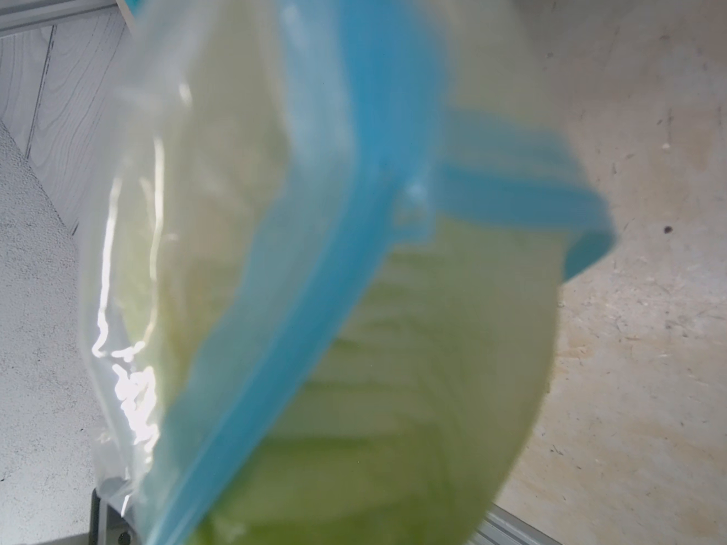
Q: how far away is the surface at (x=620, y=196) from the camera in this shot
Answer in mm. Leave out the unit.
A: 184
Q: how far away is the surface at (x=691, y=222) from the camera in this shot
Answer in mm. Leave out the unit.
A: 171
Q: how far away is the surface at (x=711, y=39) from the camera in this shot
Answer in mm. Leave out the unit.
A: 145
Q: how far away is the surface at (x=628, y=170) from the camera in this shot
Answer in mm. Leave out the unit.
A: 177
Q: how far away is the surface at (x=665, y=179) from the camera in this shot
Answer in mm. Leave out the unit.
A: 171
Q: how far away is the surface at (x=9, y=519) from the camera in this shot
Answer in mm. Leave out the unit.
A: 458
